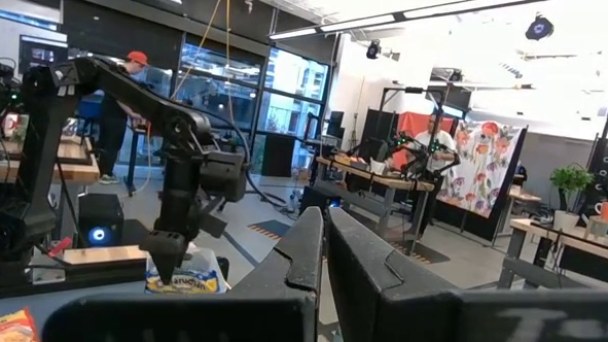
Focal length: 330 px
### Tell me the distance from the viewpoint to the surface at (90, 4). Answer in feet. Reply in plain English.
Looking through the camera, the surface at (90, 4) is about 11.9 ft away.

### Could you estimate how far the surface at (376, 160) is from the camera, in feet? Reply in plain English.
The surface at (376, 160) appears at a camera distance of 11.2 ft.

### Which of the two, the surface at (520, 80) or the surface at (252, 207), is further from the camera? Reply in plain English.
Between the surface at (520, 80) and the surface at (252, 207), the more distant from the lens is the surface at (520, 80).

